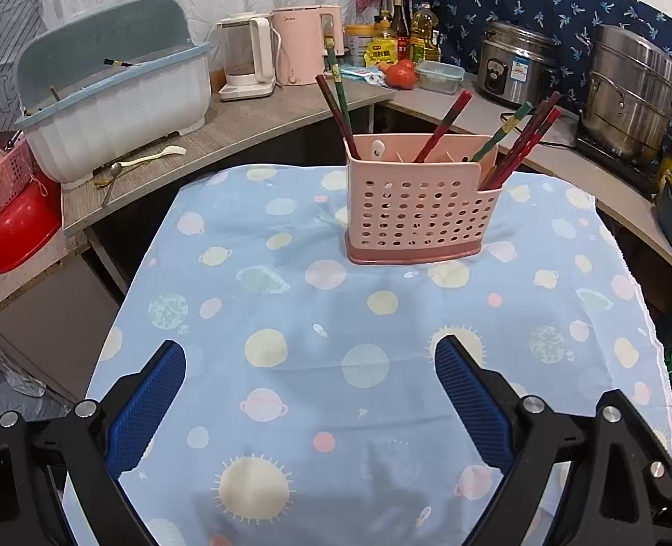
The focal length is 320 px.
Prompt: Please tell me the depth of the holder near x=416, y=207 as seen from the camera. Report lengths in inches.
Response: Approximately 13.4 in

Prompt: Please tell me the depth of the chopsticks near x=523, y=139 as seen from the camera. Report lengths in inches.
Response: Approximately 11.9 in

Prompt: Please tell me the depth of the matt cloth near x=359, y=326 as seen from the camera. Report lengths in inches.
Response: Approximately 13.5 in

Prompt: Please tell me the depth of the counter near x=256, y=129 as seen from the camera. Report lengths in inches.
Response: Approximately 22.0 in

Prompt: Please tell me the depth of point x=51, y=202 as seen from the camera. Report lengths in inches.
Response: Approximately 18.3 in

